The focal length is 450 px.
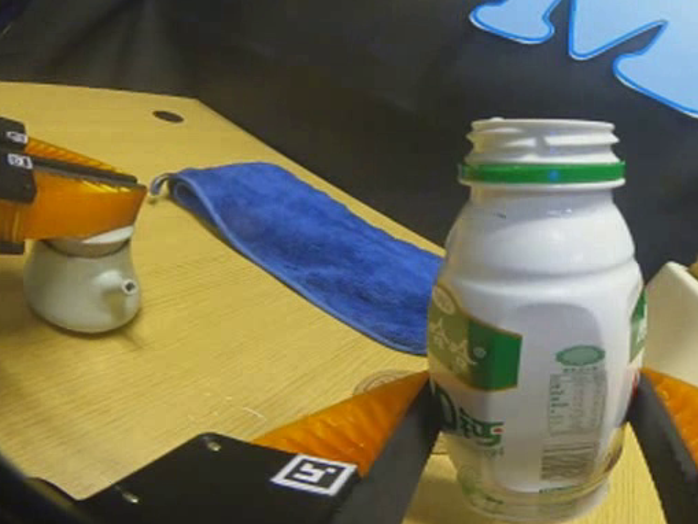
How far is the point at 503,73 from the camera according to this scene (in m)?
0.505

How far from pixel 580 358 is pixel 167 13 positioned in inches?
42.15

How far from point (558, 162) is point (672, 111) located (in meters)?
0.481

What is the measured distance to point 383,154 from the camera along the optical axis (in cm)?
63.2

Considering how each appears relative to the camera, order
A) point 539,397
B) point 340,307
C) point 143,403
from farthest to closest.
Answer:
point 340,307 → point 143,403 → point 539,397

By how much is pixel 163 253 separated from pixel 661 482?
13.21 inches

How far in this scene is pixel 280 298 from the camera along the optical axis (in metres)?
0.332

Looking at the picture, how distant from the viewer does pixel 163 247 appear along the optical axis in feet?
1.090

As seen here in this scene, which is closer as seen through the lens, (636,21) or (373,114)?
(636,21)

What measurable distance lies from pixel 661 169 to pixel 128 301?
1.776ft

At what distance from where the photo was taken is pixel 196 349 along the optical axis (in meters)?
0.254

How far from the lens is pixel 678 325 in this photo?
307 millimetres

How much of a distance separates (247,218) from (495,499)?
0.329 m

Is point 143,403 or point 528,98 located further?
point 528,98

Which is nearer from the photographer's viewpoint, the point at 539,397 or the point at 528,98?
the point at 539,397

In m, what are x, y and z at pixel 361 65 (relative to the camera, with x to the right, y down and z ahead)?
(0.001, -0.331, 0.623)

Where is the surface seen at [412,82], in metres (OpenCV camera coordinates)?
(0.074, -0.281, 0.581)

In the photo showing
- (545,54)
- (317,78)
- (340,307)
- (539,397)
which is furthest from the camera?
(317,78)

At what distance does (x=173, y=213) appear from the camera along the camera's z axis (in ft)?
1.256

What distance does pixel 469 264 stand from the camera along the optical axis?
101 mm

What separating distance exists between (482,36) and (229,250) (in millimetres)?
439

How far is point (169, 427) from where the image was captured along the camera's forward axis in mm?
195

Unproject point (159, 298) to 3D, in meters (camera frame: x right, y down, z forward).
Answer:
(-0.128, 0.026, 0.280)
